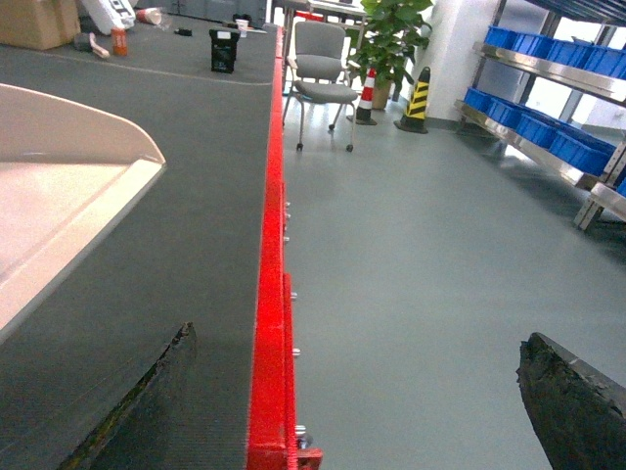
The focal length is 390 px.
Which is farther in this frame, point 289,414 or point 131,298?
point 131,298

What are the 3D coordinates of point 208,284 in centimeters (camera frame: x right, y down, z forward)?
(-12.9, 4.8, 45.9)

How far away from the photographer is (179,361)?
0.292 feet

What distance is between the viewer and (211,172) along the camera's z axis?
718mm

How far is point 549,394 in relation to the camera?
86mm

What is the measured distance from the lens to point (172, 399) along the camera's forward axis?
0.087m

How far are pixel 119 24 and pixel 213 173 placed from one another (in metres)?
1.366

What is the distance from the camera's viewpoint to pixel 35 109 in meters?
0.280

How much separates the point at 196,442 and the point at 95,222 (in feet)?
0.598

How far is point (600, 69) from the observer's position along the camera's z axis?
2.498 m

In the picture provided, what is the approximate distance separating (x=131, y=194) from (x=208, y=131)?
26.22 inches

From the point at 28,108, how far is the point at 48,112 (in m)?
0.012

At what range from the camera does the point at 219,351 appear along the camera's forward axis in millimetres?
381

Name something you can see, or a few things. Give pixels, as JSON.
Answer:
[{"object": "chair", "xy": [323, 73]}, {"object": "grey floor", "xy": [421, 255]}]

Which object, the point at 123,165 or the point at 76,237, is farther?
the point at 123,165

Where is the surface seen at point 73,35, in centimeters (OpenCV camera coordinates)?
(-87.3, -74.1, 138.9)

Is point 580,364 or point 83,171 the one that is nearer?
point 580,364

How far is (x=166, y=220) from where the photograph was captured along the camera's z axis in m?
0.559
